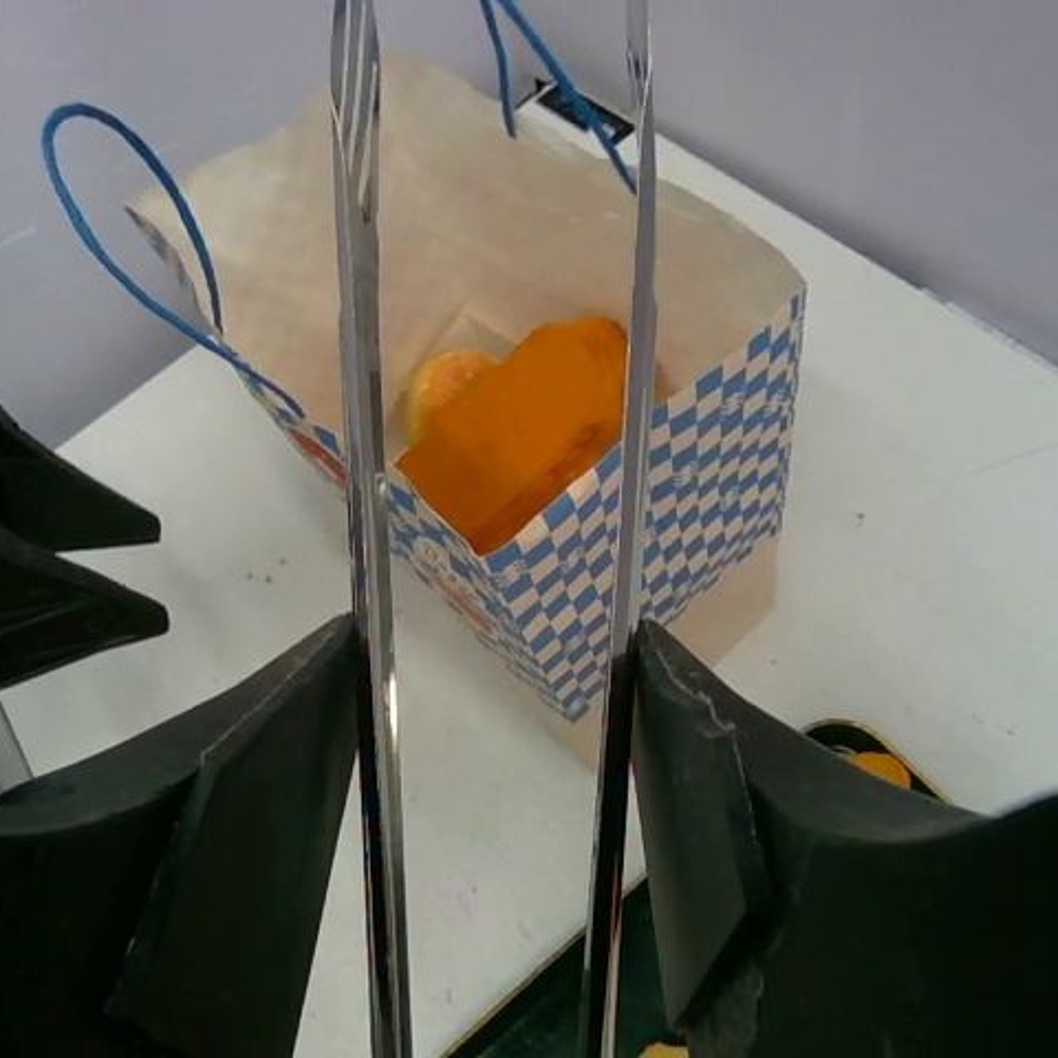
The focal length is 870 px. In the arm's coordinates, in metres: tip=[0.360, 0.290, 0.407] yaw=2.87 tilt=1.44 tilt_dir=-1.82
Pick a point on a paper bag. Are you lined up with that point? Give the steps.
Paper bag: pixel (503, 232)
Where the gripper would land if lowered vertically: (658, 932)
Offset right in the picture ≈ -0.045 m
Offset up in the picture ≈ 0.326 m
Picture right, in the arm's axes = (cos(yaw), sin(yaw)) = (cos(2.87), sin(2.87)) = (-0.963, 0.268)
Picture up, in the arm's axes = (-sin(yaw), cos(yaw)) = (-0.268, -0.963)
Move = offset right * picture right + offset up * picture up = -0.045 * (-0.963, 0.268) + 0.326 * (-0.268, -0.963) = (-0.044, -0.326) m
New position = tip + move = (0.360, 0.290) + (-0.044, -0.326) = (0.316, -0.036) m
Distance to move = sqrt((-0.044)^2 + (-0.326)^2) = 0.329 m
Lined up (within 0.02 m)? 0.329 >= 0.02, so no
